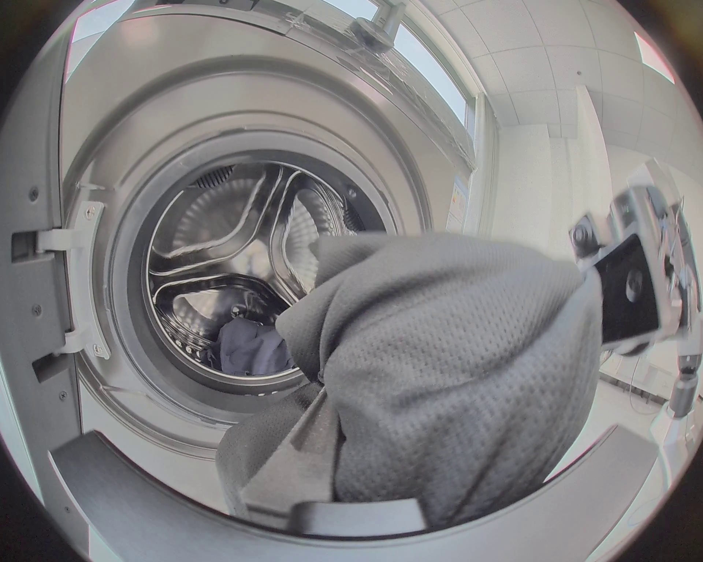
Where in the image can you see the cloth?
(453, 365)

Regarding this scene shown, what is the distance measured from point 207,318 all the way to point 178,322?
7.0 centimetres

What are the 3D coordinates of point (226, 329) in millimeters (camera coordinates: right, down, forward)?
(-226, 89, 302)

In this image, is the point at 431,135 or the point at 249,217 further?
the point at 249,217

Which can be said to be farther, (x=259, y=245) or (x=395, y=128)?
(x=259, y=245)

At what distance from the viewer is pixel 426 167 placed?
0.757 ft

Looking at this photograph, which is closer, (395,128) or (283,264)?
(395,128)

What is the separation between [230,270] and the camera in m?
0.375

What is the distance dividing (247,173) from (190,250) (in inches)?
8.29

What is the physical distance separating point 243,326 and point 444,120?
0.492 meters

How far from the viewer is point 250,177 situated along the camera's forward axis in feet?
1.210

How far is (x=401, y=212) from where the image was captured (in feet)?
0.776

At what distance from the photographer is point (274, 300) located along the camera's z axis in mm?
468

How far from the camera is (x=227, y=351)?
0.952 ft

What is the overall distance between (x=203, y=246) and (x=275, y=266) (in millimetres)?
167

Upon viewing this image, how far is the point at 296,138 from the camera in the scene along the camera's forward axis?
0.448 ft

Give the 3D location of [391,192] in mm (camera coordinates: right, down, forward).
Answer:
(50, -109, 220)

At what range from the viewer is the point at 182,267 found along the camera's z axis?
1.047 feet
